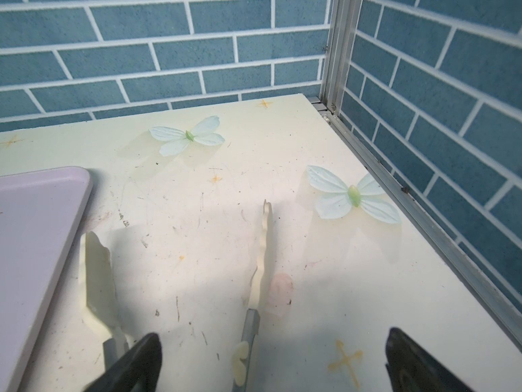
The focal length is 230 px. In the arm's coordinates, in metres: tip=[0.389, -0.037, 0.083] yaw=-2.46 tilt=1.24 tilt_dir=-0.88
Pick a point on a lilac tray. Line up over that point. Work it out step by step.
Lilac tray: pixel (11, 218)
Spot straight below the gripper: (269, 380)
Error right in the image ≈ -0.261 m
Error up in the image ≈ 0.131 m
Image right, in the arm's axes = (cos(yaw), sin(yaw)) = (cos(-2.46), sin(-2.46)) = (-0.777, -0.630)
Image up, in the arm's axes = (-sin(yaw), cos(yaw)) = (0.630, -0.777)
Move = error right * image right + error up * image up = -0.261 * (-0.777, -0.630) + 0.131 * (0.630, -0.777) = (0.285, 0.063) m
Target = tip + move = (0.389, -0.037) + (0.285, 0.063) = (0.674, 0.026) m
Length of the move = sqrt(0.285^2 + 0.063^2) = 0.292 m
Lined up before moving (within 0.02 m)? 0.292 >= 0.02, so no
